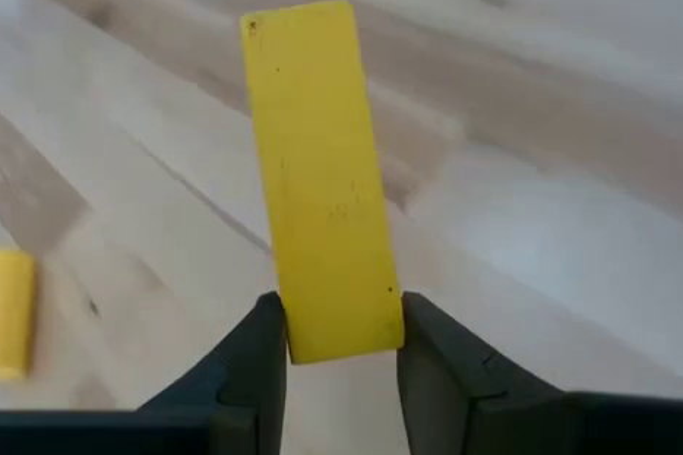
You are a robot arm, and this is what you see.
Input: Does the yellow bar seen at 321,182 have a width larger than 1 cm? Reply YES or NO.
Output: YES
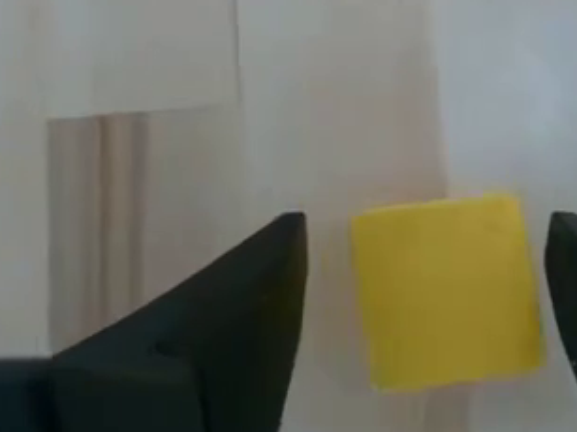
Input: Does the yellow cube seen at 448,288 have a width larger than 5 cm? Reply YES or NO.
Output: NO
